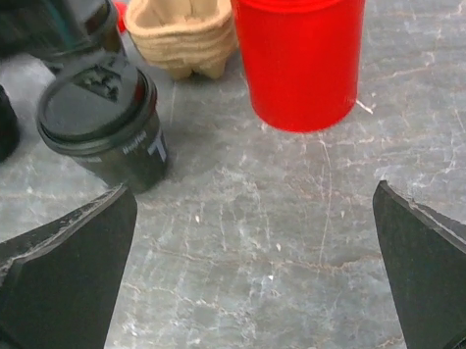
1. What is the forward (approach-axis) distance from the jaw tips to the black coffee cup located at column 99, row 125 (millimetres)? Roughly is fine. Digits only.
113
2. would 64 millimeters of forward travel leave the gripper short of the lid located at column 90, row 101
Yes.
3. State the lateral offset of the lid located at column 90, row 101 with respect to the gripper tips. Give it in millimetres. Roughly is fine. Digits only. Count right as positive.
-119
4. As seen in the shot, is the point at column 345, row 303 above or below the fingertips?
Below.
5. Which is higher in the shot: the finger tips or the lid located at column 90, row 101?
The lid located at column 90, row 101.
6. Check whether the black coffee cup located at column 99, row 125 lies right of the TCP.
No.
